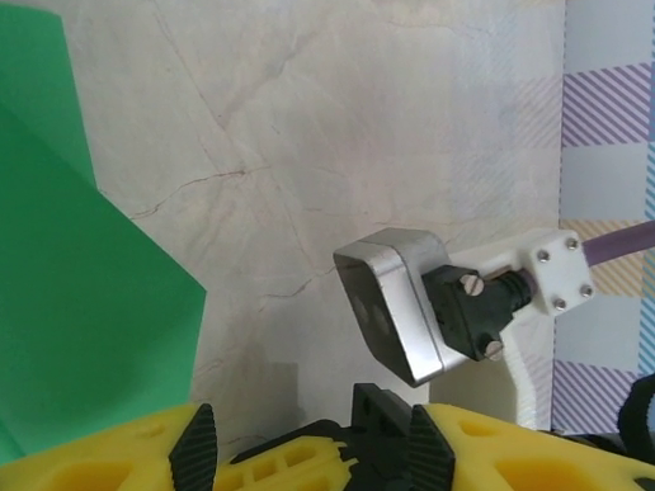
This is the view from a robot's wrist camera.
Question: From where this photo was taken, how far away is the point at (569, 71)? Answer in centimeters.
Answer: roughly 60.8 centimeters

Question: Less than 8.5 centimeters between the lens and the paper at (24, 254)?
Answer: no

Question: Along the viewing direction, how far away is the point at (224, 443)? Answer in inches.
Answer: roughly 6.6 inches

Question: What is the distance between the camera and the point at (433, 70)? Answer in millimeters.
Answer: roughly 283 millimeters

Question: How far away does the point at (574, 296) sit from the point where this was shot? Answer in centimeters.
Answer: roughly 13.4 centimeters

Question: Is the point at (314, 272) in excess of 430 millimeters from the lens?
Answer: no

